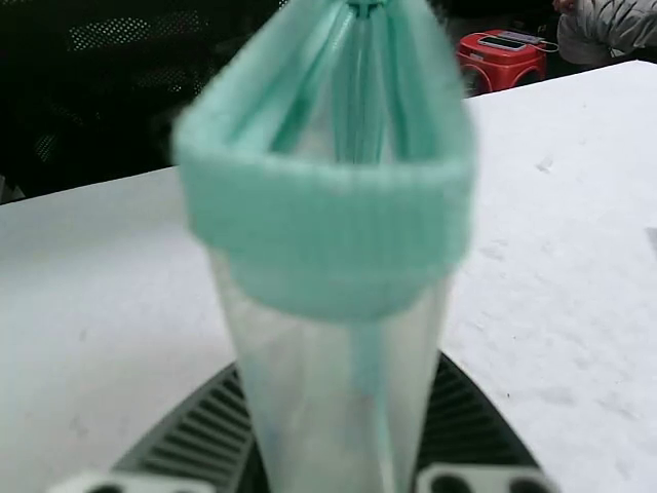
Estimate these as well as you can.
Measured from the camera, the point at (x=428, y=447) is 8.6 cm away.
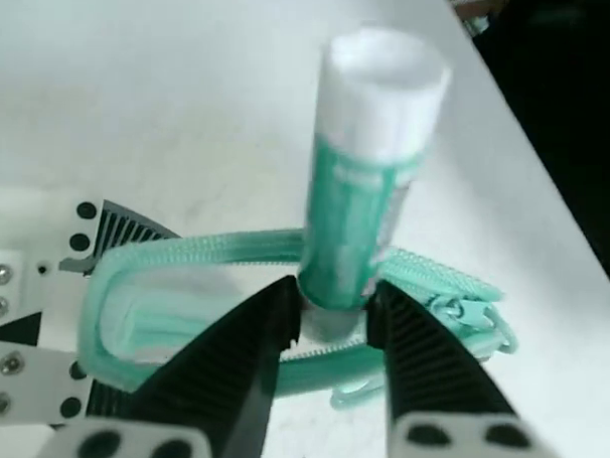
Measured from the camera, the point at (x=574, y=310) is 34.7 cm away.
